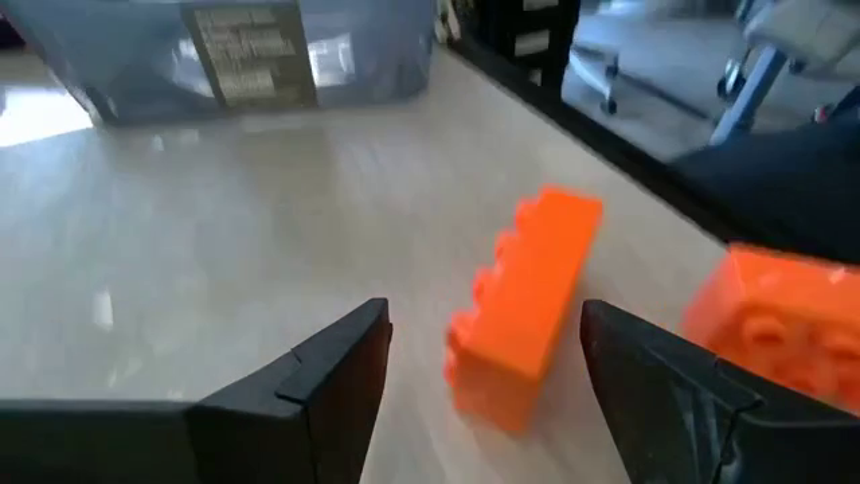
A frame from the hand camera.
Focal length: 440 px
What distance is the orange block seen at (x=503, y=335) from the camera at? approx. 3.7in
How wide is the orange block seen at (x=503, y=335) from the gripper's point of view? approx. 0.9in
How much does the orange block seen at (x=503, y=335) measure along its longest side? approx. 2.5in
